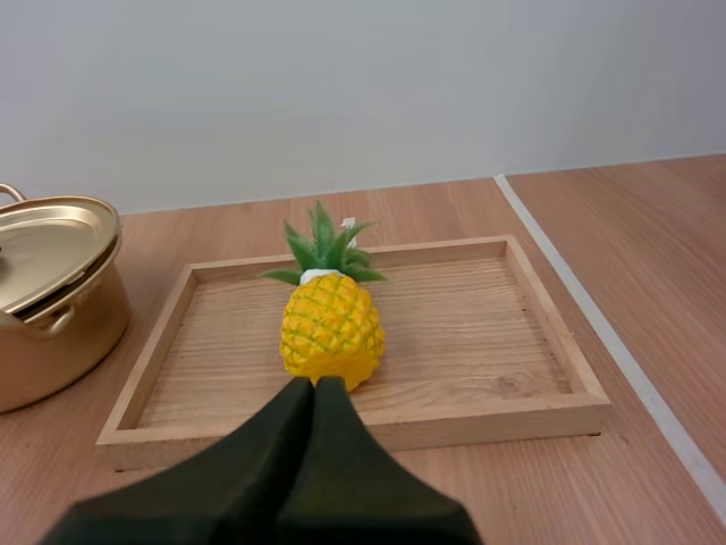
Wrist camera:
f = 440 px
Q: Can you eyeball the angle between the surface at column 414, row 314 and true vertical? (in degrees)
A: 90
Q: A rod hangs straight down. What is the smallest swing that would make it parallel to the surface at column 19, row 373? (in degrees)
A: 17
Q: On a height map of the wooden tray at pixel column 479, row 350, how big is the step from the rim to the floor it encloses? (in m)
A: 0.016
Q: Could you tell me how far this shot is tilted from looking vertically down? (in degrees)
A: 54
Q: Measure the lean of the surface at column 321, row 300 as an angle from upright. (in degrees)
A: 83
